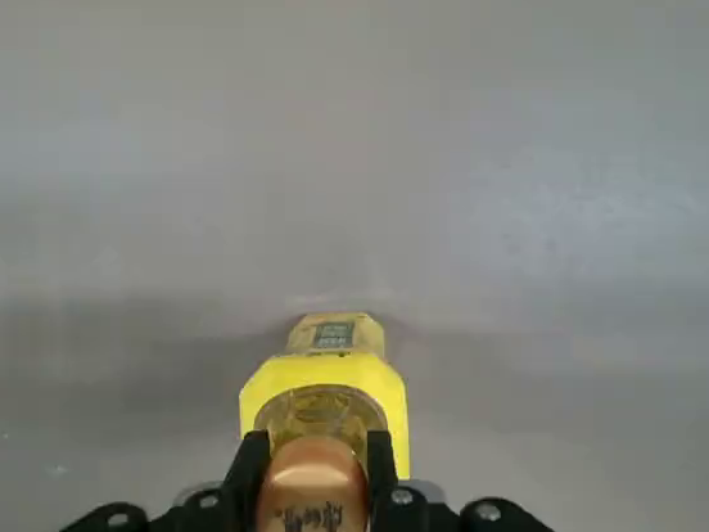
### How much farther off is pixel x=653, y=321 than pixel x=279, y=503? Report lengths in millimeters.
around 215 mm

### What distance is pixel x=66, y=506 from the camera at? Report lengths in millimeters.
around 337 mm

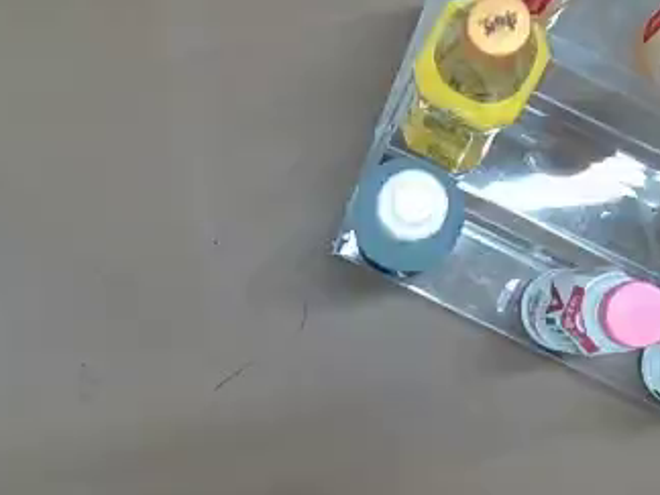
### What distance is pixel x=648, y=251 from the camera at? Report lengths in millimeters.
around 598 mm

